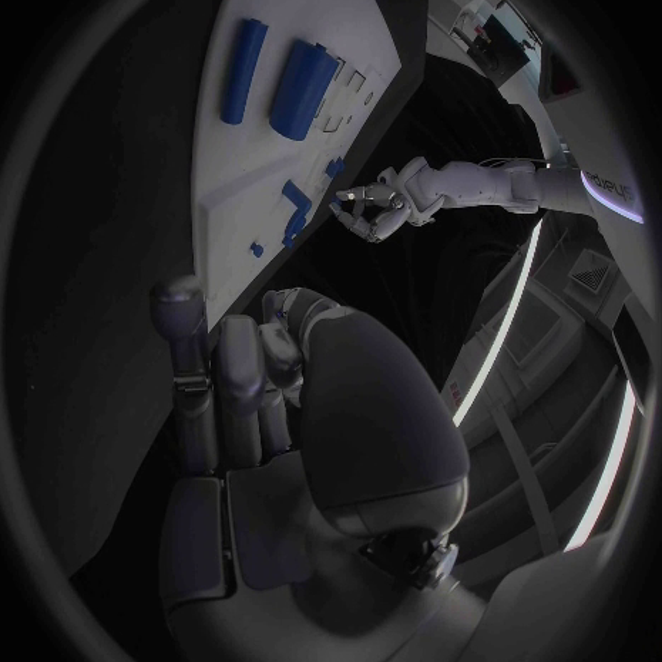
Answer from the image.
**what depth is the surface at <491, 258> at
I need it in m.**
Its depth is about 1.105 metres.

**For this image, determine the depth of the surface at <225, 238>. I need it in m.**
About 0.144 metres.

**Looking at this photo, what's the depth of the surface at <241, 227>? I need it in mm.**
Depth: 159 millimetres.

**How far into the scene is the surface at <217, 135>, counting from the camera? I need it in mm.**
It's 80 millimetres away.

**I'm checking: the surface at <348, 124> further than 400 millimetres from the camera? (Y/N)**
N

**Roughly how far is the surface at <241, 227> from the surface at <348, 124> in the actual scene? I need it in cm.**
I'd say 22.8 centimetres.

